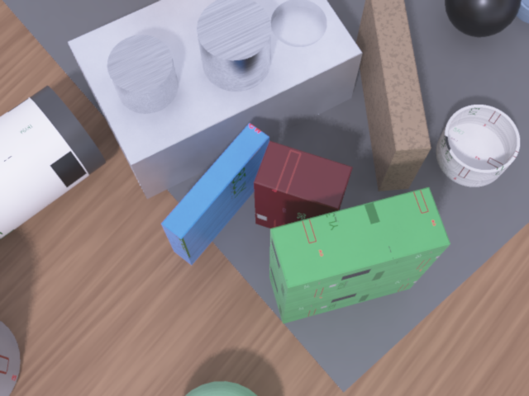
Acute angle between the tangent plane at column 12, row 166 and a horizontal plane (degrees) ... 26
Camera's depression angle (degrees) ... 70
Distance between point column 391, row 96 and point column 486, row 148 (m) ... 0.11
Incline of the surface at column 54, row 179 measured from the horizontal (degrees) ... 67
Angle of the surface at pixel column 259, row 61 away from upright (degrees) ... 0
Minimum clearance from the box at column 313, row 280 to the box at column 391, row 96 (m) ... 0.04
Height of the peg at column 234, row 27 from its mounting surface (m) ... 0.04
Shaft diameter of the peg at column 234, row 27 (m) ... 0.05
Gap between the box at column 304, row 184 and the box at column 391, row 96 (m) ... 0.03
